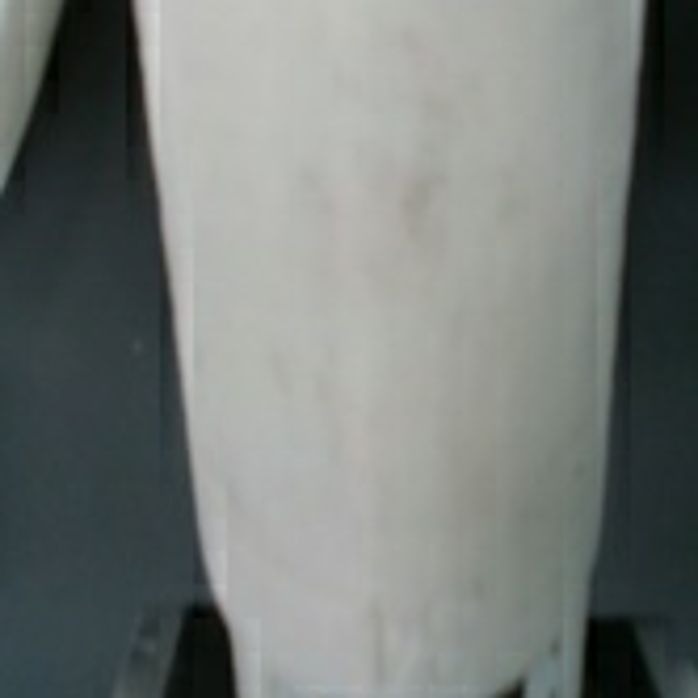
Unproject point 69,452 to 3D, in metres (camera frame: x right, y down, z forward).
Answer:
(-0.049, 0.010, 0.119)

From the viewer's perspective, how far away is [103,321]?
11.4 cm

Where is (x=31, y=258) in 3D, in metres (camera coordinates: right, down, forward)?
(-0.053, -0.009, 0.113)

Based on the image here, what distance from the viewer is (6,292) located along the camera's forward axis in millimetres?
114

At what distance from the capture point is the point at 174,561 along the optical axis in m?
0.123

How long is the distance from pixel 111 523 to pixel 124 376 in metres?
0.016

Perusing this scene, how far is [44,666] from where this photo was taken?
0.419 ft

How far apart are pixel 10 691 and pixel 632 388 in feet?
0.388

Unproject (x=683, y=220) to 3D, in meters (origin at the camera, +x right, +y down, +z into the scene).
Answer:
(0.055, -0.012, 0.108)

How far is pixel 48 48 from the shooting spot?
0.104m

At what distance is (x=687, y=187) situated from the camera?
0.351 ft

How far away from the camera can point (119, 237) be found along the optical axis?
0.366ft

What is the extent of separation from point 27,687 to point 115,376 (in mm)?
41

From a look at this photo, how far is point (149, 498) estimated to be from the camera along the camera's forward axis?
4.74 inches

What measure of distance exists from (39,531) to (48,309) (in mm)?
24

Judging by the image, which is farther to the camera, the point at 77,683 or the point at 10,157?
the point at 77,683

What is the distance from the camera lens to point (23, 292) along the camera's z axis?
114 millimetres

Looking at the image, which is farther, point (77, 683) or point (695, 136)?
point (77, 683)
